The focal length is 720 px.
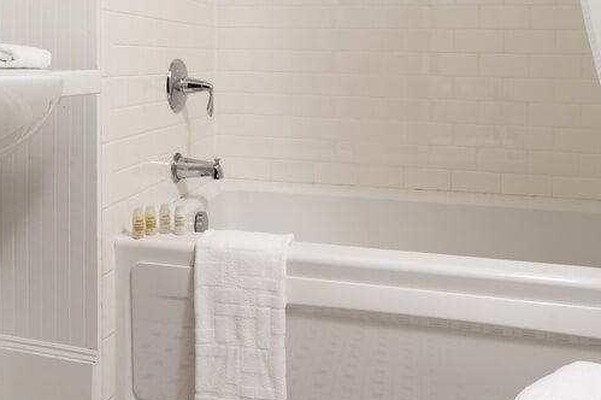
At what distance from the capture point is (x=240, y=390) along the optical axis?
1960 mm

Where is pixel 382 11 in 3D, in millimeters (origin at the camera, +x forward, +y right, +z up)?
(2846, 323, 745)

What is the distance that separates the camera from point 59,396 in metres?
2.10

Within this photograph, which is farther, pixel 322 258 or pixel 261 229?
pixel 261 229

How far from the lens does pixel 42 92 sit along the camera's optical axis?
1312 millimetres

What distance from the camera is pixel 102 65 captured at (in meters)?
1.98

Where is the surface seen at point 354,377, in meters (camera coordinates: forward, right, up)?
(1.92, 0.14, -0.47)

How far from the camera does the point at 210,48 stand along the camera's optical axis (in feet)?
9.67

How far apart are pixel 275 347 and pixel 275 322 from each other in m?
0.07

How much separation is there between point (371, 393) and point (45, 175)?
1098mm

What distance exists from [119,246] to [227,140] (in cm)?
106

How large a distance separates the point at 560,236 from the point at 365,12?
1.12 meters

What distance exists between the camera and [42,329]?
210 centimetres

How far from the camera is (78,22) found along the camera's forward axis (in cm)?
196

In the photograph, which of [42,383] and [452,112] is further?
[452,112]

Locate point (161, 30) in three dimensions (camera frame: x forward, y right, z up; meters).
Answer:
(2.38, -0.47, 0.57)

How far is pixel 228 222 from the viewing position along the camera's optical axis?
2904mm

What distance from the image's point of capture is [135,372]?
6.97 feet

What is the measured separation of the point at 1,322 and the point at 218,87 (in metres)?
1.35

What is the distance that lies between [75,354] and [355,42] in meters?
1.61

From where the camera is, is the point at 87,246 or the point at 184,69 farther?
the point at 184,69
